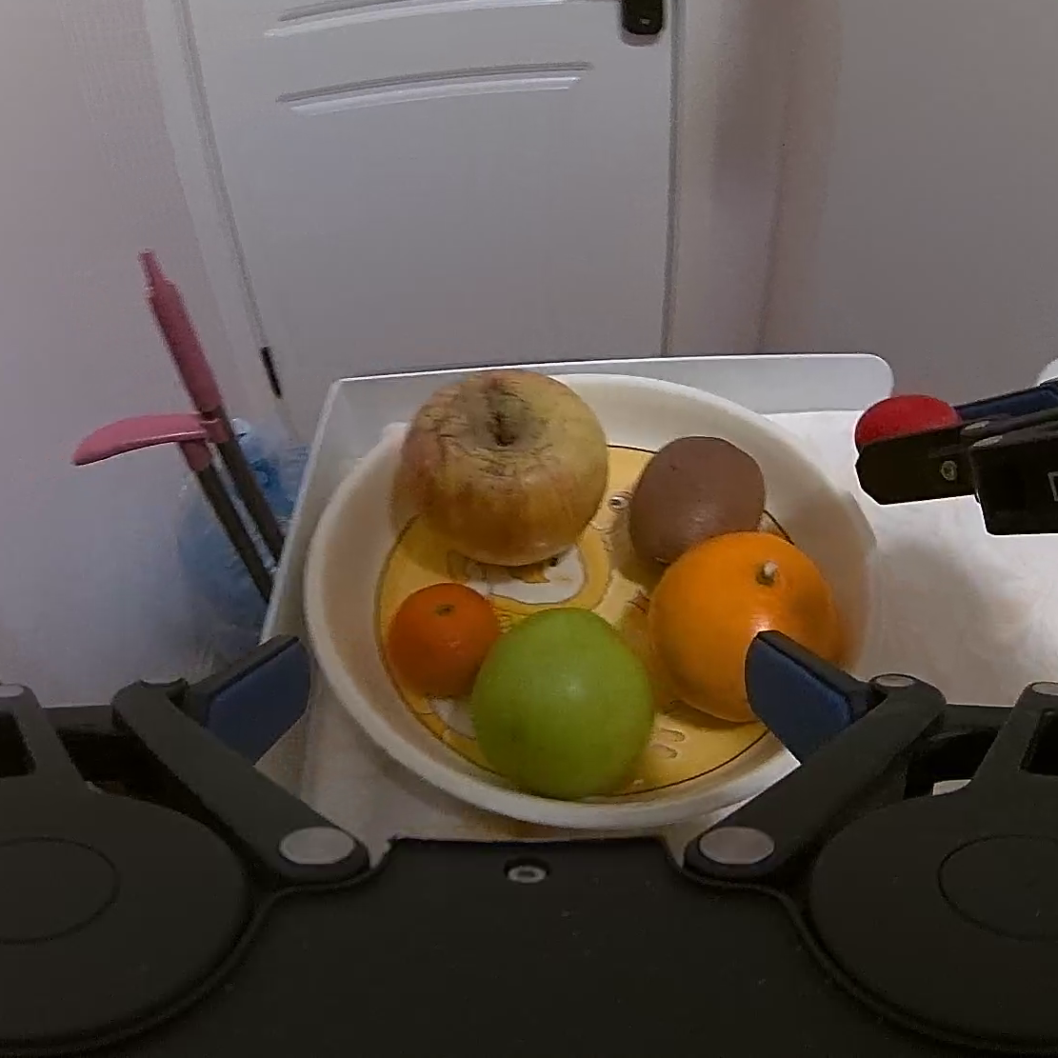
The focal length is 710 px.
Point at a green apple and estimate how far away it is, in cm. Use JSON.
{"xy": [561, 703], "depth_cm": 17.7}
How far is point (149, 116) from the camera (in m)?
0.89
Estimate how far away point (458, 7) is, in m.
0.89
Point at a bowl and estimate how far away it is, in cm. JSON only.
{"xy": [359, 527], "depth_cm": 26.1}
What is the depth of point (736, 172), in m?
1.09
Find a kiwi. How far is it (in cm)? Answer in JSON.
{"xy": [698, 488], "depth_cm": 25.0}
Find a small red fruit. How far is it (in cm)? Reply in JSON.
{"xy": [899, 410], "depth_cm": 18.9}
